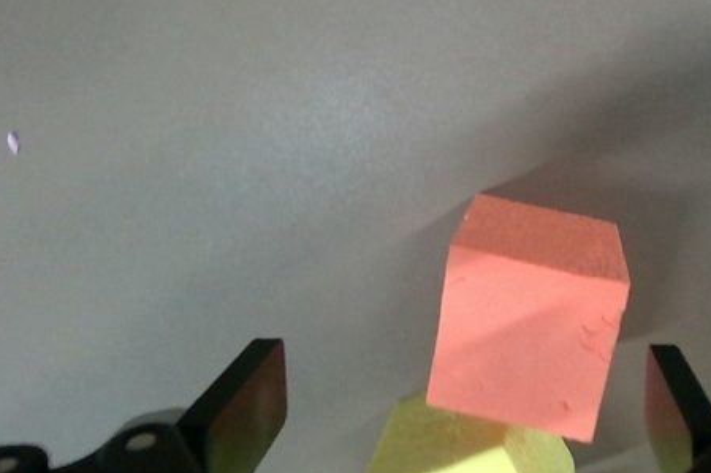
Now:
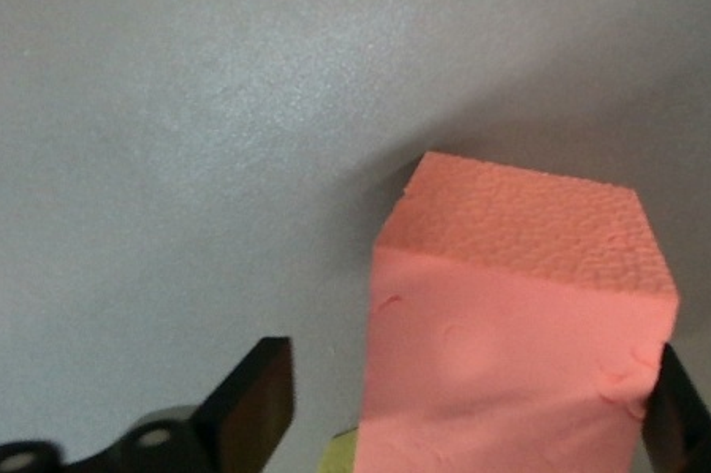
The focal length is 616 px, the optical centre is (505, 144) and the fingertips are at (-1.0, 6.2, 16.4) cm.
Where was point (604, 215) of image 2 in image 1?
[592, 237]
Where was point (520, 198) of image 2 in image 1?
[538, 225]
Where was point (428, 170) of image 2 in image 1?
[478, 205]
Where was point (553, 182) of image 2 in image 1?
[561, 216]
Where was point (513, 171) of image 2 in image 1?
[534, 208]
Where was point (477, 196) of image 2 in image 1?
[511, 222]
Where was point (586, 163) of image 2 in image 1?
[584, 205]
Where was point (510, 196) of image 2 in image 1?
[532, 223]
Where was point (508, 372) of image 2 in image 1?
[526, 328]
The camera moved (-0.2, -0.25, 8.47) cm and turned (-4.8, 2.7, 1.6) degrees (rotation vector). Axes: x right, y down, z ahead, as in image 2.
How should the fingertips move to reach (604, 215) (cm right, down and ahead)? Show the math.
Same point in image 1: (592, 237)
Lens distortion: small
Corrected for the turn = (592, 237) rotated by (4.8, -2.7, -1.6) degrees = (564, 182)
Shift in x = 564 - 604 = -40 px
Pixels from centre = 564 - 505 = 59 px
Depth = (focal length * move right - pixels from centre * move ahead) / shift = (616 * (-0.2) - 59 * 8.47) / (-40) = (-123.2 - 499.73) / (-40) = -622.93 / (-40) = 15.6 cm
Right of the camera = (x - centre x) * depth / focal length = (604 - 505) * 15.6 / 616 = 2.5 cm
Down from the camera = (y - centre y) * depth / focal length = (215 - 144) * 15.6 / 616 = 1.8 cm
From the fingertips = (right, down, depth) - fingertips = (2.5, 1.8, 15.6) - (-1.0, 6.2, 16.4) = (3.5, -4.4, -0.8) cm
Between the fingers? no
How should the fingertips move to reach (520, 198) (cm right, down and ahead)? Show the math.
Same point in image 1: (538, 225)
Lens distortion: small
Corrected for the turn = (538, 225) rotated by (4.8, -2.7, -1.6) degrees = (510, 172)
Shift in y = 172 - 198 = -26 px
Pixels from centre = 172 - 144 = 28 px
Depth = (focal length * move down - pixels from centre * move ahead) / shift = (616 * (-0.25) - 28 * 8.47) / (-26) = (-154 - 237.16) / (-26) = -391.16 / (-26) = 15.0 cm
Right of the camera = (x - centre x) * depth / focal length = (520 - 505) * 15.0 / 616 = 0.4 cm
Down from the camera = (y - centre y) * depth / focal length = (198 - 144) * 15.0 / 616 = 1.3 cm
From the fingertips = (right, down, depth) - fingertips = (0.4, 1.3, 15.0) - (-1.0, 6.2, 16.4) = (1.4, -4.9, -1.4) cm
Between the fingers? no
